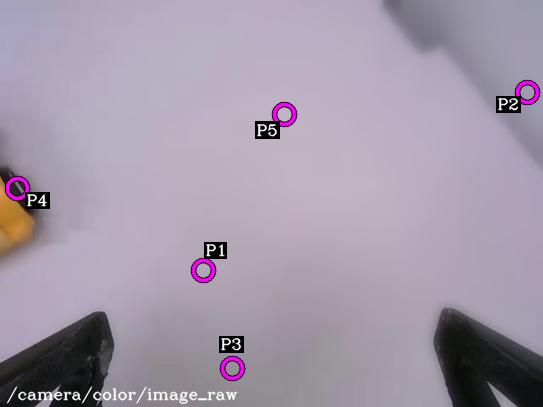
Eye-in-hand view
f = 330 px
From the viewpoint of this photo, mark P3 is 17.8 centimeters away.
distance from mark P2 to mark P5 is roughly 23.9 centimeters
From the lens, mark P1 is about 18.9 centimeters away.
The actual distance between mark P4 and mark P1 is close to 9.9 centimeters.
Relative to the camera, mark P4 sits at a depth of 15.7 centimeters.
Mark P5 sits 23.6 centimeters from the camera.
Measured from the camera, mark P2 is 30.3 centimeters away.
